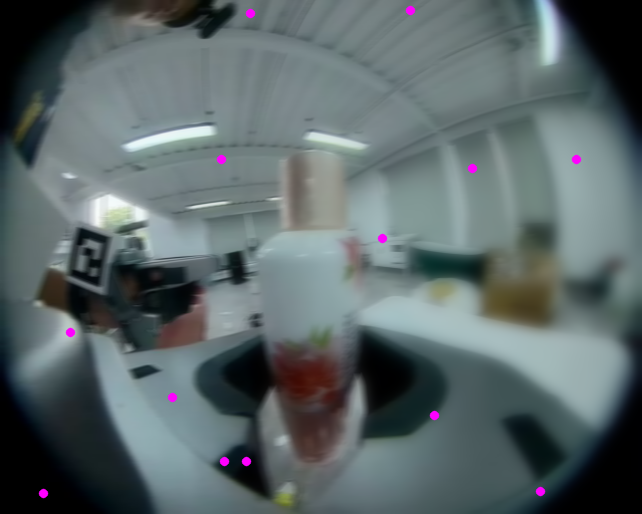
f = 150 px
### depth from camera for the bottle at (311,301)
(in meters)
Somewhere near 0.07 meters.

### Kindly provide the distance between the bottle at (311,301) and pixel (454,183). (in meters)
Approximately 3.49 meters.

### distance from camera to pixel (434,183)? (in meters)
2.50 meters.

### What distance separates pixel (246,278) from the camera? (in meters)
Looks like 4.71 meters.

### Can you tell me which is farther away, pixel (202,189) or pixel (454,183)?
Pixel (202,189) lies farther out.

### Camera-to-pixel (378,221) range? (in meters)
Maybe 3.89 meters.

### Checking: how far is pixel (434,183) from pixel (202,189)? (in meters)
~5.62 meters

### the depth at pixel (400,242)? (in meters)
It's 2.93 meters away.

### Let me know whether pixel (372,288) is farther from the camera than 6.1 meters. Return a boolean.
false

